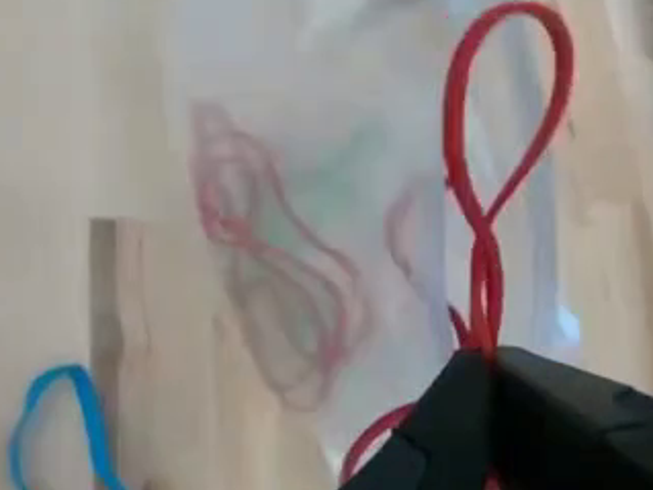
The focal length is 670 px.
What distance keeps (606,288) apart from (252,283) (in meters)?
0.199

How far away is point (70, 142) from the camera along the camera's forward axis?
274 mm

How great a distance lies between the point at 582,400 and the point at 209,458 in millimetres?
216

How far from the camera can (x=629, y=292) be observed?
35.9cm

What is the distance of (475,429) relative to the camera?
0.218ft

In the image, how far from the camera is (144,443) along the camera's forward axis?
0.254 metres

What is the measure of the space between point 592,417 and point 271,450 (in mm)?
222

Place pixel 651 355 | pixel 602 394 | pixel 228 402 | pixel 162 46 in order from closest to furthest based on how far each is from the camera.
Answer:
pixel 602 394 → pixel 228 402 → pixel 162 46 → pixel 651 355

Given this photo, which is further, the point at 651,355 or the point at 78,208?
the point at 651,355

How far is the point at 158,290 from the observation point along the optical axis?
0.887 feet

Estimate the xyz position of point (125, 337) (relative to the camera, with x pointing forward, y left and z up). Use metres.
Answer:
(0.262, 0.074, -0.035)

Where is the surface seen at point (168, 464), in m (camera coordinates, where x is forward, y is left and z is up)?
(0.254, 0.057, -0.081)

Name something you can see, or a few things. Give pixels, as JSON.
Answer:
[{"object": "red rubber band", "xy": [500, 113]}]

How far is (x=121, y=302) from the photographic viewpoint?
10.43 inches

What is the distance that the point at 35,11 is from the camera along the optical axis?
283mm

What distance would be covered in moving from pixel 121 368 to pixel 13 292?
46mm

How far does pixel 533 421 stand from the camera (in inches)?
2.90

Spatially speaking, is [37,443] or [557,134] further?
[557,134]
